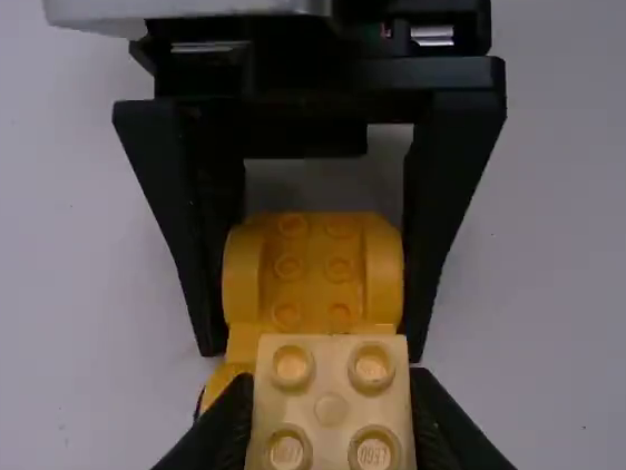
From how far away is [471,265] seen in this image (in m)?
0.16

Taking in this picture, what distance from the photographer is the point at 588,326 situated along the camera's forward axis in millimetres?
149

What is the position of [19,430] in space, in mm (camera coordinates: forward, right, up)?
(139, -92, -62)

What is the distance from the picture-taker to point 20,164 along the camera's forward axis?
19.8 centimetres

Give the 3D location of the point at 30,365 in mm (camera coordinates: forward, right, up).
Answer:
(150, -96, -44)

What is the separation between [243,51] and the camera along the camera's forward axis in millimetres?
119

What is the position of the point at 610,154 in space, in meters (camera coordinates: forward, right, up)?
(0.190, 0.135, 0.037)

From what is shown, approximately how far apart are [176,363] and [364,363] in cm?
8.4

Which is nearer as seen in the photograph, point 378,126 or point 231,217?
point 231,217

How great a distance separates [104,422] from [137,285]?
0.157 ft

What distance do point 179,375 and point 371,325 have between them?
2.65 inches

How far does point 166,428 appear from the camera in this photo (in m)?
0.14

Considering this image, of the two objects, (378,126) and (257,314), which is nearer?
(257,314)

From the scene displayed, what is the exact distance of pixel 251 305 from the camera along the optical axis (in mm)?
130

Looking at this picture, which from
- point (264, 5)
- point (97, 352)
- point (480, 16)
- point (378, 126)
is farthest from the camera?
point (378, 126)

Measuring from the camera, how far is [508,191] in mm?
181

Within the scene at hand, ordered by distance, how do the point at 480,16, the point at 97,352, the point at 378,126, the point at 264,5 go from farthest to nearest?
the point at 378,126, the point at 97,352, the point at 480,16, the point at 264,5

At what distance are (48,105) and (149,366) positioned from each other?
14.9 centimetres

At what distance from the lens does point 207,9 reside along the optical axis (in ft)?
0.24

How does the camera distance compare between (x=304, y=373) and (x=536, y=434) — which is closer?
(x=304, y=373)

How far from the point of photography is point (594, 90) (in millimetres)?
212

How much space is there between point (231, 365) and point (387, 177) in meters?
0.10

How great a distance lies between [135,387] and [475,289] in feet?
0.40
